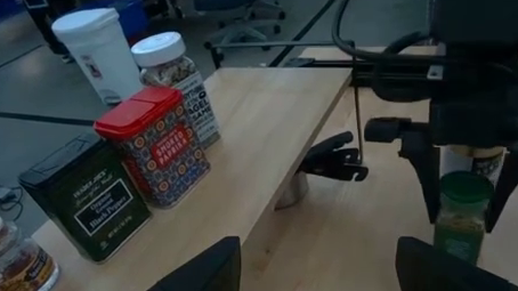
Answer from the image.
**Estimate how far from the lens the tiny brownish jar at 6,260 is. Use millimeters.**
It's roughly 251 millimeters from the lens.

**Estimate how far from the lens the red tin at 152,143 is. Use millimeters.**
It's roughly 288 millimeters from the lens.

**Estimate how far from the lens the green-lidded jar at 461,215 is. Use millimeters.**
It's roughly 332 millimeters from the lens.

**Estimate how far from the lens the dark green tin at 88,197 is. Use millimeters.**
It's roughly 266 millimeters from the lens.

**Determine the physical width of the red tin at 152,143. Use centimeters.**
6.2 centimeters or so.

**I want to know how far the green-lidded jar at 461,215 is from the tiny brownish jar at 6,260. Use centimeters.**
It's about 36.1 centimeters.

